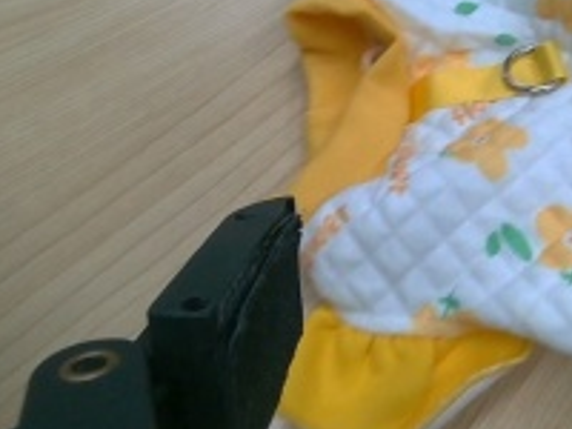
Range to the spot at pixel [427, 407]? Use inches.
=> I'd estimate 6.7 in.
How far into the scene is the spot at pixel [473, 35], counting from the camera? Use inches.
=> Its depth is about 8.3 in.
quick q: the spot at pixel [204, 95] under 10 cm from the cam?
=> no
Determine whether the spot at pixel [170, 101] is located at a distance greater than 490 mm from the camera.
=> no
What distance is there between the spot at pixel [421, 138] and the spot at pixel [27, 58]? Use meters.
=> Just about 0.163 m.
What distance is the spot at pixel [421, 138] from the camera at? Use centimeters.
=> I'd estimate 20.0 cm.
